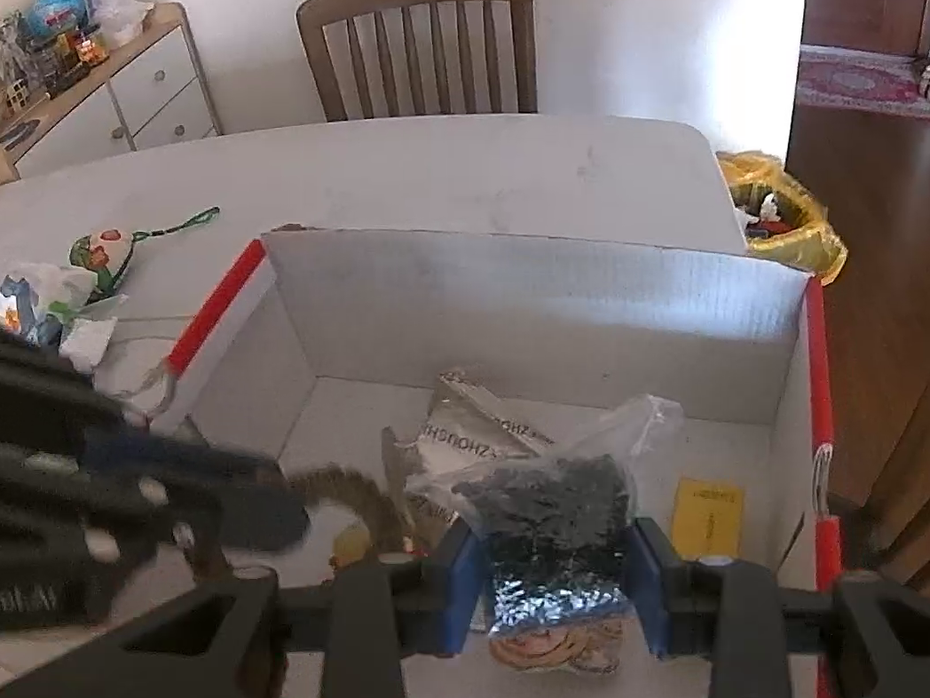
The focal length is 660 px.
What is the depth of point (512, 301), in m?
0.320
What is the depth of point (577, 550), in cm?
13.7
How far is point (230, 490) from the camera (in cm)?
14.8
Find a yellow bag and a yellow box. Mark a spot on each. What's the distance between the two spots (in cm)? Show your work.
Yellow bag: pixel (812, 246), depth ~ 119.9 cm
Yellow box: pixel (708, 507), depth ~ 28.1 cm
Difference in the image plane ~ 52.4 cm
Depth difference = 119.9 - 28.1 = 91.8 cm
Total distance = sqrt(difference in the image plane**2 + depth difference**2) = sqrt(52.4**2 + 91.8**2) = 105.7 cm
